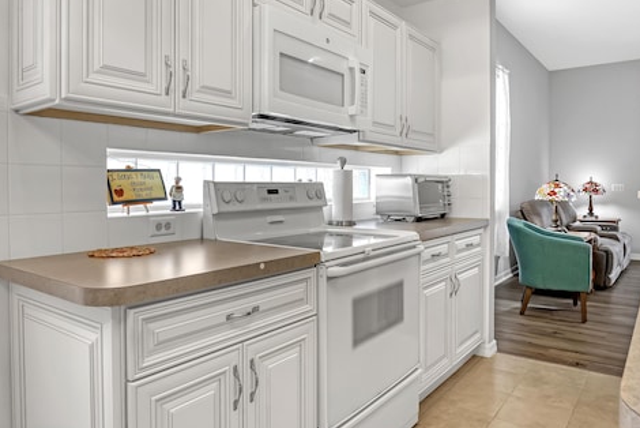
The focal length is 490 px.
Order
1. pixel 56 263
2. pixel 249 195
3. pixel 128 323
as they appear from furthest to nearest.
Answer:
1. pixel 249 195
2. pixel 56 263
3. pixel 128 323

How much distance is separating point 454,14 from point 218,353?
2.84 metres

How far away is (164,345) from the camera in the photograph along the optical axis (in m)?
1.25

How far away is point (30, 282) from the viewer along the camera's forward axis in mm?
1326

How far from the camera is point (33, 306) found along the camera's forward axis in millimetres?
1439

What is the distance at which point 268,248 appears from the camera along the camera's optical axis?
68.9 inches

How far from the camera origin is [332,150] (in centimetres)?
290

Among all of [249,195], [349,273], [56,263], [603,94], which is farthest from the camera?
[603,94]

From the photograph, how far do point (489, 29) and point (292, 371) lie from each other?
2.59m

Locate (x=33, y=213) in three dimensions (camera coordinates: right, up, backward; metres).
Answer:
(-0.92, 0.00, -1.56)

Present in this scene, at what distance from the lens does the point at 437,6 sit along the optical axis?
3.33 m

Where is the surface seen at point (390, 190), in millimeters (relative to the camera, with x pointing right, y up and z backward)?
(440, 152, -3038)

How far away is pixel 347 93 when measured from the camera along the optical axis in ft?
7.64

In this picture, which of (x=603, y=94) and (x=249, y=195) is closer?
(x=249, y=195)

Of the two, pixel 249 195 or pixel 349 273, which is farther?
pixel 249 195

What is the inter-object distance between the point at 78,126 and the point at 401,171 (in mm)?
2394

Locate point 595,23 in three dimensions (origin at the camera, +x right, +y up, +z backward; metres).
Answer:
(3.14, 2.17, -5.43)

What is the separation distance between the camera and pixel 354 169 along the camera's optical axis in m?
3.24

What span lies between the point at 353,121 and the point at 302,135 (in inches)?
12.1

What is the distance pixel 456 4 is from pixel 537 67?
4.37m

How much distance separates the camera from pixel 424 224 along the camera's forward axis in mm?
2837

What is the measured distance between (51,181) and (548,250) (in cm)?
383
